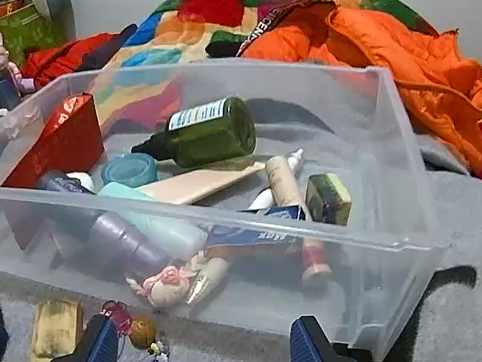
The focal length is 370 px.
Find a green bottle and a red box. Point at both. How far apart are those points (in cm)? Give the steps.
Green bottle: pixel (208, 132), depth ≈ 23.5 cm
Red box: pixel (58, 147), depth ≈ 24.8 cm
Gap in the image plane ≈ 10.7 cm
Depth gap = 24.8 − 23.5 = 1.3 cm
Distance = √(gap in the image plane² + depth gap²) = √(10.7² + 1.3²) = 10.8 cm
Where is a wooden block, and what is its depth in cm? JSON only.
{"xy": [55, 328], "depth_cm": 17.0}
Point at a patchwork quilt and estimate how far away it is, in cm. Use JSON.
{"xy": [208, 9], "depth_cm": 72.6}
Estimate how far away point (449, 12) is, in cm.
117.1
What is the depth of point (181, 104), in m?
0.268
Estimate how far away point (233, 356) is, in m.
0.162
